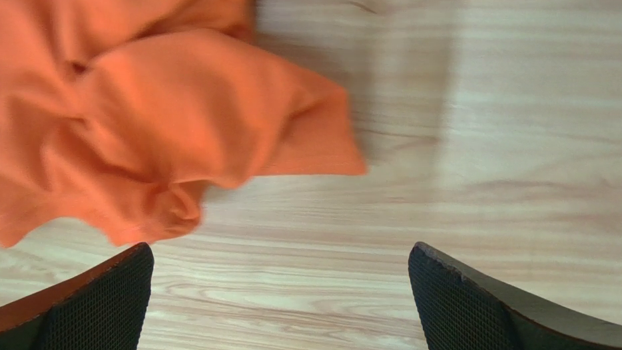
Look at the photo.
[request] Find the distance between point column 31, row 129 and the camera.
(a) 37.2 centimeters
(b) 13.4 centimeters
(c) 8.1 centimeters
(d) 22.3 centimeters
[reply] d
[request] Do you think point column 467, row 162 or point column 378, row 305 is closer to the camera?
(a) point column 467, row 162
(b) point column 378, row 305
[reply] a
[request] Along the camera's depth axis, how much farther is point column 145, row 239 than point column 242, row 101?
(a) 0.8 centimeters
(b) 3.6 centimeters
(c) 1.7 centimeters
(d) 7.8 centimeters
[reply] b
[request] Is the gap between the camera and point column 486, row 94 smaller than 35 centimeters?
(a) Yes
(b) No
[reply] a
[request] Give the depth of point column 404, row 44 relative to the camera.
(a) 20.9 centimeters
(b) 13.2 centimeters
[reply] a
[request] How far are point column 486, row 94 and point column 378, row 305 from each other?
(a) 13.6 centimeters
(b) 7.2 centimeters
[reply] a
